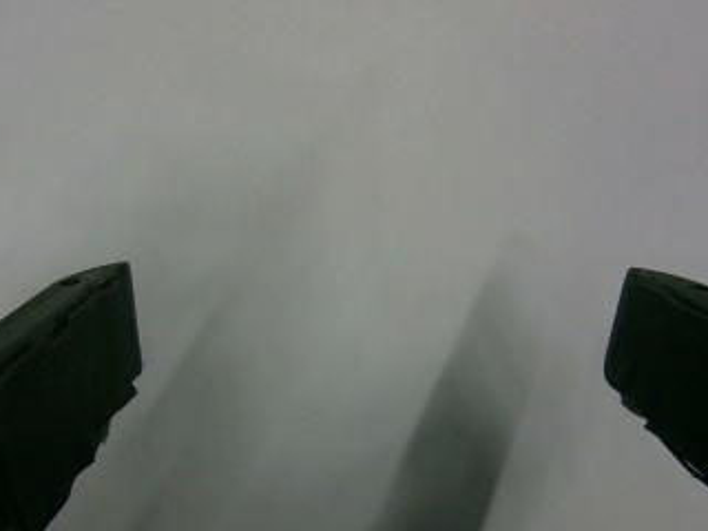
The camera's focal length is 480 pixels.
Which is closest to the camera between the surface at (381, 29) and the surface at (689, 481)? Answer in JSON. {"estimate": "surface at (689, 481)"}
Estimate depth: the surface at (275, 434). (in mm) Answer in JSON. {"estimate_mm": 107}
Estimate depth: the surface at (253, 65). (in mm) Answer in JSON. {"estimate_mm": 147}
